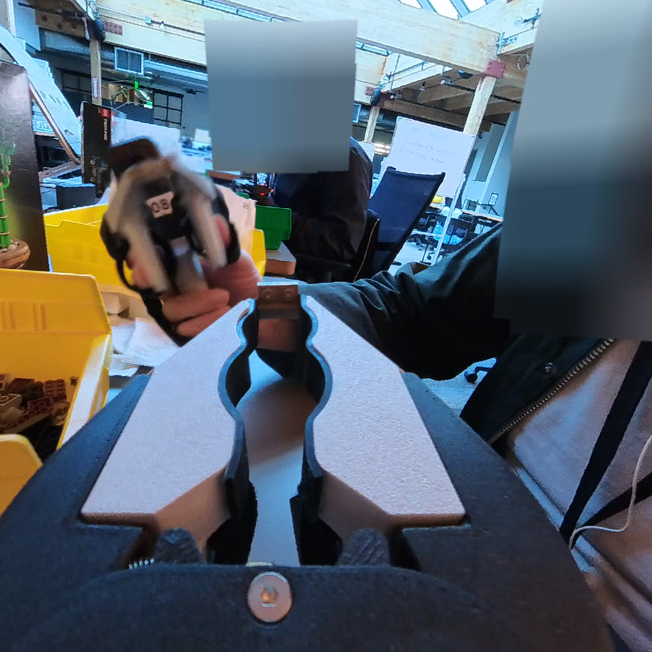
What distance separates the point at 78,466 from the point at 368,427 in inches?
2.30

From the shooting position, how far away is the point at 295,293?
0.14 metres

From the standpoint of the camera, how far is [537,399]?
0.37 meters

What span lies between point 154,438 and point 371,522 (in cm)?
4.5

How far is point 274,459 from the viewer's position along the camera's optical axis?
0.989ft

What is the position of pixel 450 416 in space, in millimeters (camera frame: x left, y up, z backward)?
(-27, -20, -86)

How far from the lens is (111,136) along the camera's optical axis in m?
1.09

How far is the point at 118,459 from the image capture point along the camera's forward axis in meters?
0.07

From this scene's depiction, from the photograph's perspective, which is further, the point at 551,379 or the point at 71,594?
the point at 551,379

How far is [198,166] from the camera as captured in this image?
168.7cm

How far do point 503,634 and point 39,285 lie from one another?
0.36 m

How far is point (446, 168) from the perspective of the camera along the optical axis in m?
4.04

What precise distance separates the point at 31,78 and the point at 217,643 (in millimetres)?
1487

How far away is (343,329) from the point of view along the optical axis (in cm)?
11.4

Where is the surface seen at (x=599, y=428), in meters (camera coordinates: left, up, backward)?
(-0.209, -0.081, -0.318)

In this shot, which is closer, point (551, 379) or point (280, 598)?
point (280, 598)
